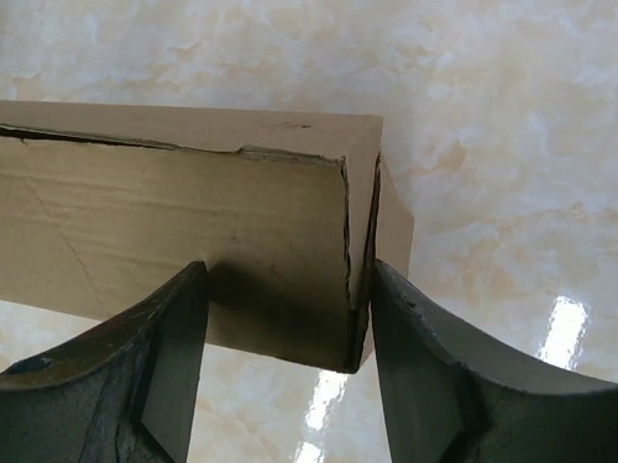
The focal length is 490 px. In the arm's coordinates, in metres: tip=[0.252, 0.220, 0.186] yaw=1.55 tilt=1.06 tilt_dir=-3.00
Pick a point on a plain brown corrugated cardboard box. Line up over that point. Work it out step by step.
Plain brown corrugated cardboard box: at (61, 206)
Spot straight below the gripper: (291, 273)
Gap right in the image ≈ -0.077 m
Gap up in the image ≈ 0.022 m
Image right, in the arm's axes = (cos(yaw), sin(yaw)) = (cos(1.55), sin(1.55)) = (0.021, 1.000)
Image up, in the arm's axes = (-sin(yaw), cos(yaw)) = (-1.000, 0.021)
Move = gap right * image right + gap up * image up = -0.077 * (0.021, 1.000) + 0.022 * (-1.000, 0.021) = (-0.024, -0.077) m
Goal = tip + move = (0.252, 0.220) + (-0.024, -0.077) = (0.228, 0.143) m
Distance to move = sqrt((-0.024)^2 + (-0.077)^2) = 0.081 m
Lined up already (within 0.02 m)? 0.081 >= 0.02, so no
